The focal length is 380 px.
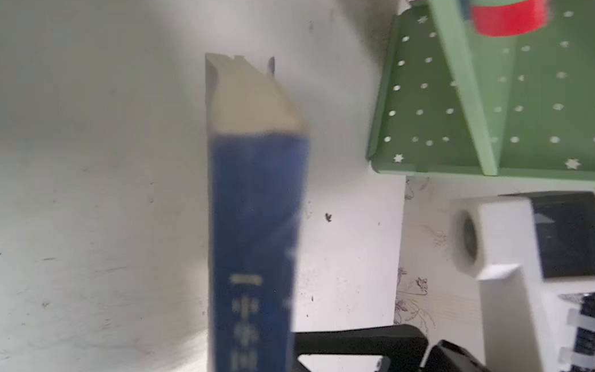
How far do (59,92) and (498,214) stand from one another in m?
0.194

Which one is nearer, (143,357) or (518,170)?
(143,357)

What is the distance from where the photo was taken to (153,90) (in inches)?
7.67

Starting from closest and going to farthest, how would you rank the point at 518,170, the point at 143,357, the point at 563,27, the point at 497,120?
the point at 143,357 < the point at 497,120 < the point at 518,170 < the point at 563,27

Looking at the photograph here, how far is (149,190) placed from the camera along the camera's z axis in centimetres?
19.5

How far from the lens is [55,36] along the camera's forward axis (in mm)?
150

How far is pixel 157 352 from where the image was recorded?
0.207m

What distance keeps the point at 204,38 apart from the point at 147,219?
0.105 m

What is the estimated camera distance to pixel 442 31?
0.698ft

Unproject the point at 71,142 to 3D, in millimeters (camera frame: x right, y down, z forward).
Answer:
(-100, -18, 158)

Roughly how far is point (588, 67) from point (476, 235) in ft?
0.968

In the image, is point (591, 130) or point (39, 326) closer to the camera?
point (39, 326)

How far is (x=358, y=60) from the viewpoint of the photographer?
0.414 meters

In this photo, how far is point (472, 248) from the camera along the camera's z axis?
192 mm

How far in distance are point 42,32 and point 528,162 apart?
397 millimetres

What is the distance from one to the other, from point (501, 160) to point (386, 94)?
0.140 meters

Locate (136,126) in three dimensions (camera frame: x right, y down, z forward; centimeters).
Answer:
(-8.2, -2.8, 18.6)

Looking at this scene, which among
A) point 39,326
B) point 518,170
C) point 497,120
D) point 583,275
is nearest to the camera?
point 39,326

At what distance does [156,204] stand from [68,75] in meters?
0.074

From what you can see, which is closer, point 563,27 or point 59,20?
point 59,20

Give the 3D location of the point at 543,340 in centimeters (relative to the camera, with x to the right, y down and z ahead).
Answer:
(9.9, 6.0, 17.1)

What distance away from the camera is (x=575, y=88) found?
15.30 inches

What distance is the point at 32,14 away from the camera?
14.3cm
